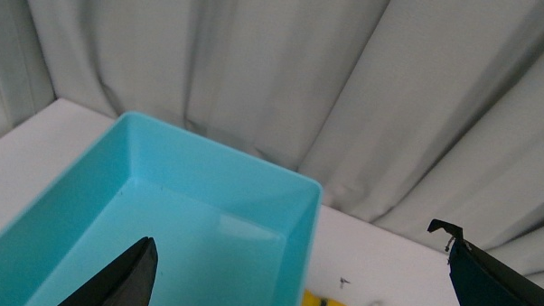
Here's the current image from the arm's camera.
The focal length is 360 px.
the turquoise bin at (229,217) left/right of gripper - left
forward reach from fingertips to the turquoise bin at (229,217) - 29 cm
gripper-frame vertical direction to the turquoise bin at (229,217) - down
